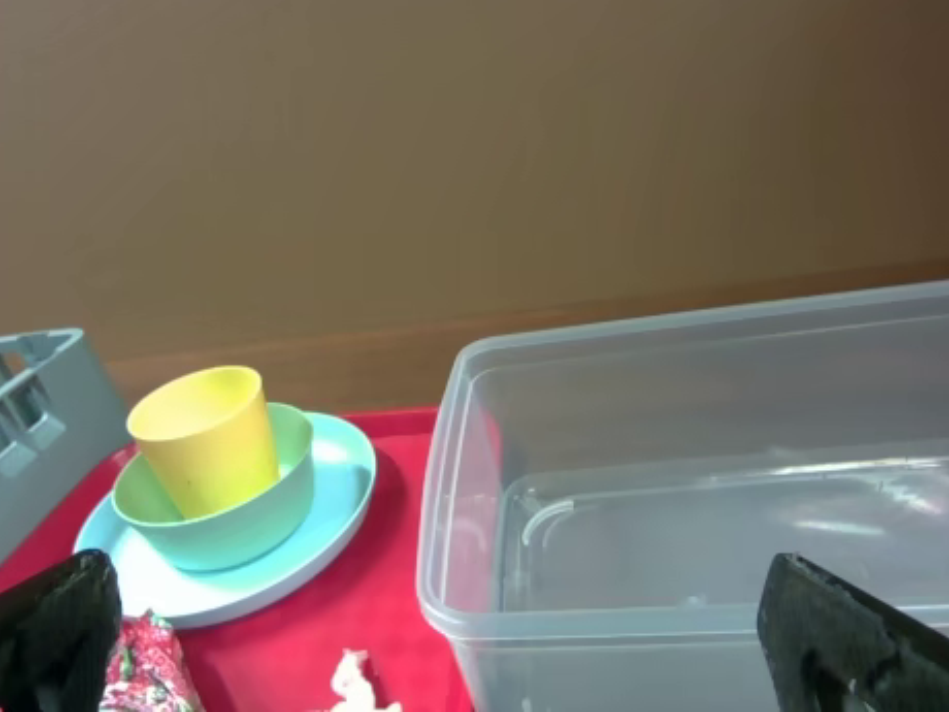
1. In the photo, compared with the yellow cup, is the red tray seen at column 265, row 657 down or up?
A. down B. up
A. down
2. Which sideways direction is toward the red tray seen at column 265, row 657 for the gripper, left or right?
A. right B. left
B. left
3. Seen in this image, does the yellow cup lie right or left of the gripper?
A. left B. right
A. left
